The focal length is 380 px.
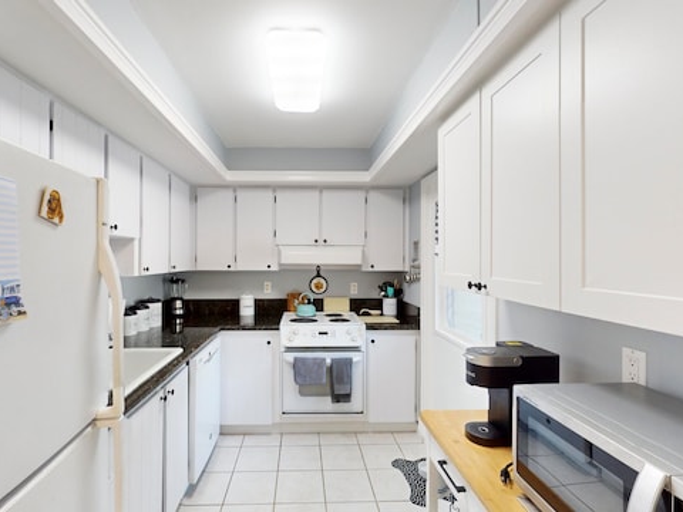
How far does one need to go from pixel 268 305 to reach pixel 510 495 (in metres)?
2.97

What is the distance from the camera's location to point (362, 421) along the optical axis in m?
3.30

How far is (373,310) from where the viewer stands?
152 inches

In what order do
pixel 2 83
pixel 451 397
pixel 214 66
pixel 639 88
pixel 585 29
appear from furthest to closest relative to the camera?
pixel 451 397 > pixel 214 66 > pixel 2 83 > pixel 585 29 > pixel 639 88

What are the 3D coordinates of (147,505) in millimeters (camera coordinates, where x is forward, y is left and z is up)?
(1678, 895, -1146)

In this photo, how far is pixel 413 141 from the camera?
2.27m

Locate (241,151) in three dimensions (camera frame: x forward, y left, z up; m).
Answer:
(3.48, 0.95, 0.97)

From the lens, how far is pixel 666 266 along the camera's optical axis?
78 centimetres

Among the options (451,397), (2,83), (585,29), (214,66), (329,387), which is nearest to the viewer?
(585,29)

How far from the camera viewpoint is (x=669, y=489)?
2.20 feet

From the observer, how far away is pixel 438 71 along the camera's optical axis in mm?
1816

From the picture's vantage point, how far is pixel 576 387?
1122 millimetres

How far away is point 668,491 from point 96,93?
2014 millimetres

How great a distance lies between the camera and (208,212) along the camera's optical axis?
3.49 meters

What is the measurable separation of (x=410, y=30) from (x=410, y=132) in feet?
1.66

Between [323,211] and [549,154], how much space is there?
259 cm

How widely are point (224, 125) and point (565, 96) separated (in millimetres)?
2464

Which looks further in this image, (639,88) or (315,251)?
(315,251)

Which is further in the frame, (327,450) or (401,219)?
(401,219)

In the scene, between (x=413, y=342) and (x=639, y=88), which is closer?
(x=639, y=88)

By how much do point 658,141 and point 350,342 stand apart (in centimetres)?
265

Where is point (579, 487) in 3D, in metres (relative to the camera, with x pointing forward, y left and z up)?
(0.89, -0.52, -0.51)

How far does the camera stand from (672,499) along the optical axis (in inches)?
26.4
